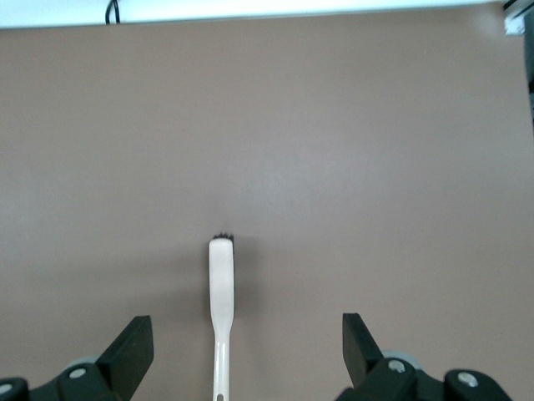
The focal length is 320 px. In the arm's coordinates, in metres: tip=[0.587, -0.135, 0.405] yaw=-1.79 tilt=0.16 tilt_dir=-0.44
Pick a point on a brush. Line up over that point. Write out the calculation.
Brush: pixel (221, 246)
Going straight down, the gripper lands at: (253, 246)
Error right in the picture ~ -0.050 m
Error up in the picture ~ 0.006 m
Picture right, in the arm's axes = (cos(yaw), sin(yaw)) = (cos(-1.79), sin(-1.79)) = (-0.217, -0.976)
Picture up, in the arm's axes = (-sin(yaw), cos(yaw)) = (0.976, -0.217)
Move = error right * picture right + error up * picture up = -0.050 * (-0.217, -0.976) + 0.006 * (0.976, -0.217) = (0.017, 0.047) m
Target = tip + move = (0.587, -0.135) + (0.017, 0.047) = (0.604, -0.088) m
Length of the move = sqrt(0.017**2 + 0.047**2) = 0.050 m
Lined up before moving (within 0.02 m)? 0.050 >= 0.02, so no
